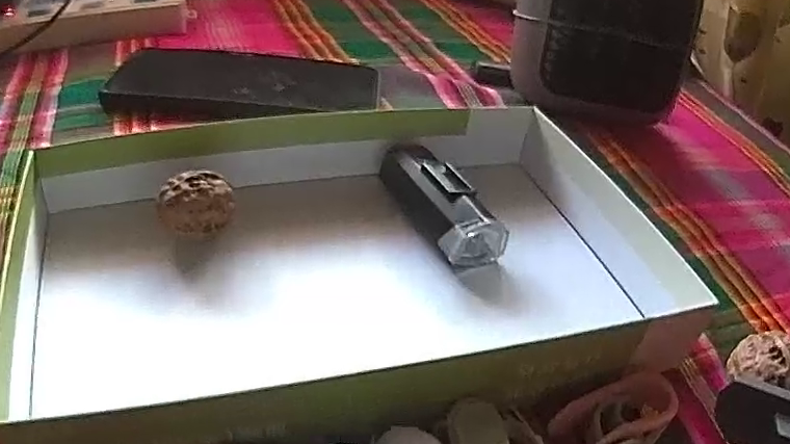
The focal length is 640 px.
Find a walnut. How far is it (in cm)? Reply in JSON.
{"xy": [193, 205], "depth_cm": 23.6}
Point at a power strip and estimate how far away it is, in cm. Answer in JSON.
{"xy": [147, 7], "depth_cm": 41.3}
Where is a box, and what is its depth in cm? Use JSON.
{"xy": [141, 345], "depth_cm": 21.6}
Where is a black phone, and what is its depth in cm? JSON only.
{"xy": [199, 82], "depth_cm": 34.6}
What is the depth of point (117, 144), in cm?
25.3
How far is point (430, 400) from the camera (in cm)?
18.6
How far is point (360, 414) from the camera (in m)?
0.181
